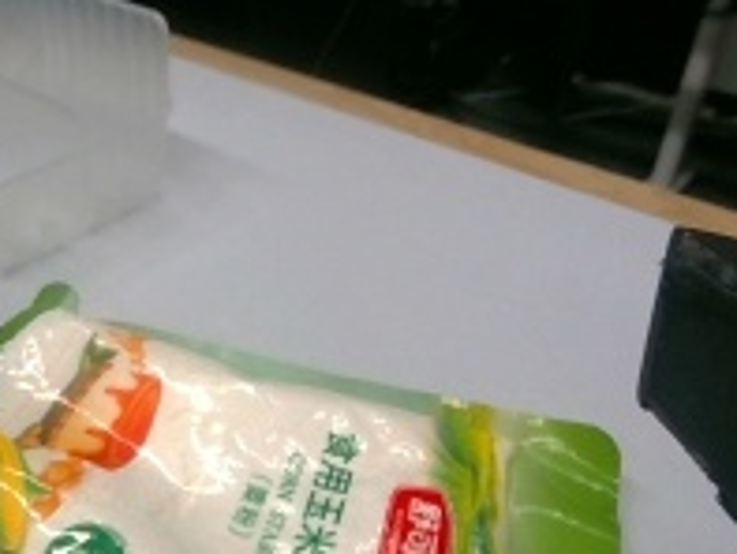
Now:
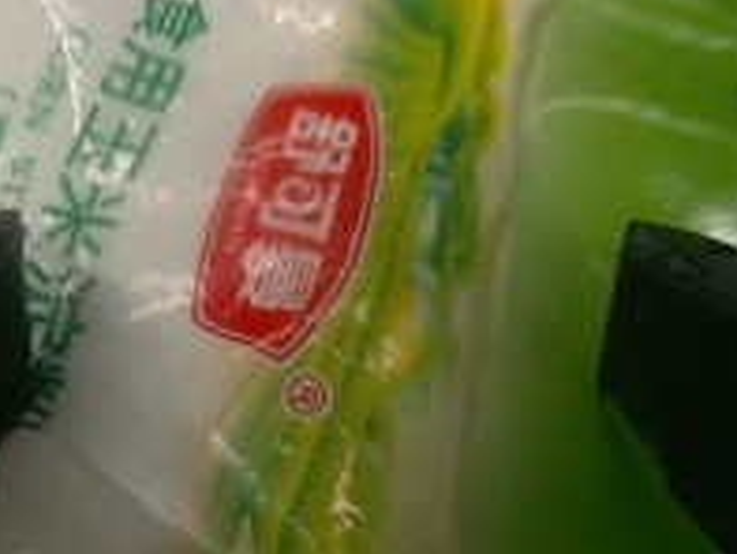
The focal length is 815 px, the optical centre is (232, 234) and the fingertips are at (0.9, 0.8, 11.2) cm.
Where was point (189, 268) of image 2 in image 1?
out of view
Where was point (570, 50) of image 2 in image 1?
[527, 480]
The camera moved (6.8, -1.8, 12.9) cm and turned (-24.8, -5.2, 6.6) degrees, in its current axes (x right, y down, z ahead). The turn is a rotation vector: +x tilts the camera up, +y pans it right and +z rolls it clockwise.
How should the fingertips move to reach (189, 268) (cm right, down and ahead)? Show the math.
Match in image 1: out of view, so can't triangulate
Depth by eye ≈ 10.2 cm
Right of the camera = (x − centre x) × depth ÷ focal length = (189 − 232) × 10.2 ÷ 815 = -0.5 cm
Down from the camera = (y − centre y) × depth ÷ focal length = (268 − 234) × 10.2 ÷ 815 = 0.4 cm
Offset = (right, down, depth) − fingertips = (-0.5, 0.4, 10.2) − (0.9, 0.8, 11.2) = (-1.4, -0.4, -1.0) cm
If I closed now, would that point be between the fingertips? yes
